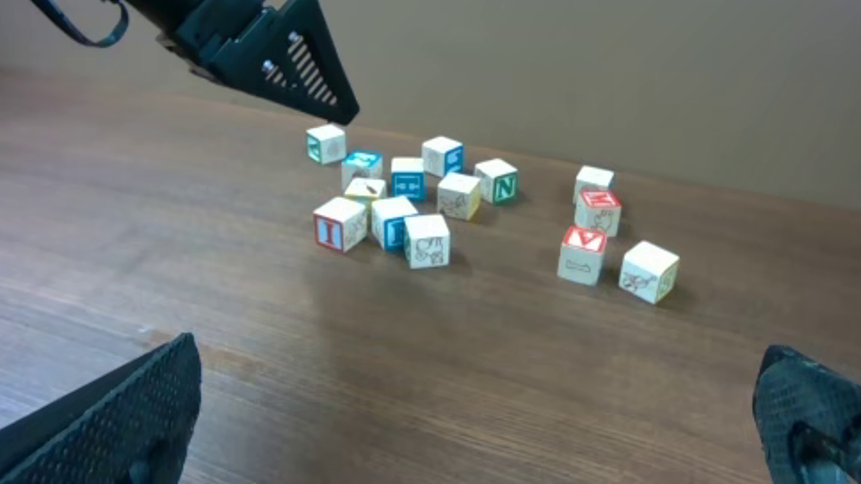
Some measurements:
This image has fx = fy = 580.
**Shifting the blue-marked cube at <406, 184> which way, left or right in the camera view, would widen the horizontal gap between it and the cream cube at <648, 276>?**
left

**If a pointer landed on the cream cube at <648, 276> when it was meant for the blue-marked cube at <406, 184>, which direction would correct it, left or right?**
left

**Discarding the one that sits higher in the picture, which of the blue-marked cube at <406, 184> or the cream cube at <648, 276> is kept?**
the cream cube

